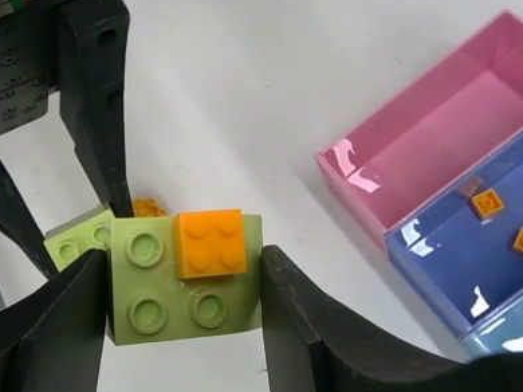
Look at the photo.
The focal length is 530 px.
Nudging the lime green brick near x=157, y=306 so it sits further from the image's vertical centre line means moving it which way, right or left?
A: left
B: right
A: left
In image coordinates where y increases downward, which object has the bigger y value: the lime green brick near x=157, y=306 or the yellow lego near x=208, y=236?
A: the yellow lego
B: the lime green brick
B: the lime green brick
